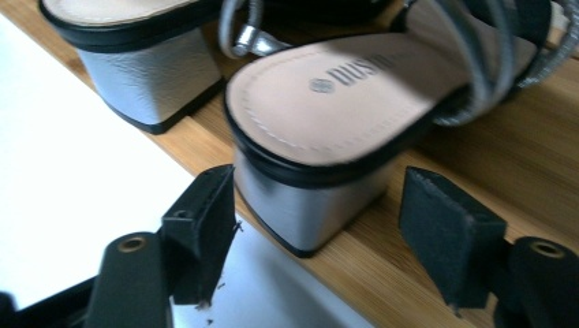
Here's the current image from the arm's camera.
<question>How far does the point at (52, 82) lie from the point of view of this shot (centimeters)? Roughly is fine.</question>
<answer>18 centimeters</answer>
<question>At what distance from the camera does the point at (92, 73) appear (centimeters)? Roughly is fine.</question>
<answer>13 centimeters</answer>
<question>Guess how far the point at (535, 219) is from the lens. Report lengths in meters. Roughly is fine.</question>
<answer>0.13 meters</answer>
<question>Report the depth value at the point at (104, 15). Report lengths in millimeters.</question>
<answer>112 millimeters</answer>
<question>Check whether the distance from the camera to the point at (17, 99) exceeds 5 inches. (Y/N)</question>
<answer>Y</answer>
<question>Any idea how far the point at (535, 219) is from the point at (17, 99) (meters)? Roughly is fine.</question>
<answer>0.28 meters</answer>
